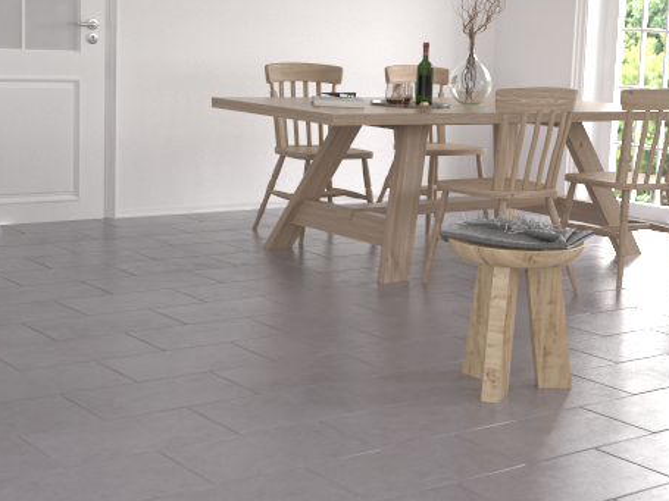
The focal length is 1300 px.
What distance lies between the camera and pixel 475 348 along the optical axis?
4240 mm

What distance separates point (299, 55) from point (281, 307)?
2996mm

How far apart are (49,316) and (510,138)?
120 inches

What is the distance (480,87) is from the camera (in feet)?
20.9

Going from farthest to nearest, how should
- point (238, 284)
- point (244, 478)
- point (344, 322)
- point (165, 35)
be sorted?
point (165, 35) > point (238, 284) > point (344, 322) > point (244, 478)

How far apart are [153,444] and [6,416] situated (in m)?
0.49

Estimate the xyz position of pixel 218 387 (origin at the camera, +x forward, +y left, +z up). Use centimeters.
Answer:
(408, 35, -42)

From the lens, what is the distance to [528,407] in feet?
12.9

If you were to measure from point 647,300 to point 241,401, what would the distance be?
2304 mm

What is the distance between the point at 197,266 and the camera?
6.01 metres

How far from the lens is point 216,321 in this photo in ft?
16.3

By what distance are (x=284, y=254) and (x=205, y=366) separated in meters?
2.10

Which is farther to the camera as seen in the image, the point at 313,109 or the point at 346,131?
the point at 346,131

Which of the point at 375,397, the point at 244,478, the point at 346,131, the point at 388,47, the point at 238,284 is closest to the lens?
the point at 244,478

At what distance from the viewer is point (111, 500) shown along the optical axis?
312 centimetres

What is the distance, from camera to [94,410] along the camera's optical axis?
12.5 ft

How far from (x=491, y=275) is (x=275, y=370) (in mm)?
768

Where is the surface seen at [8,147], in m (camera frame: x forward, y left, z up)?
(6.93, 1.68, 0.54)

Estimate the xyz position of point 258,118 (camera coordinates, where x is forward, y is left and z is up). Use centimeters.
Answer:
(776, 45, 78)

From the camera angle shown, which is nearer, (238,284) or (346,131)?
(238,284)

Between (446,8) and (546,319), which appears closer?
(546,319)

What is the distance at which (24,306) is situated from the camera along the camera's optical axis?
5.11 meters

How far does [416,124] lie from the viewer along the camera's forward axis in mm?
5712
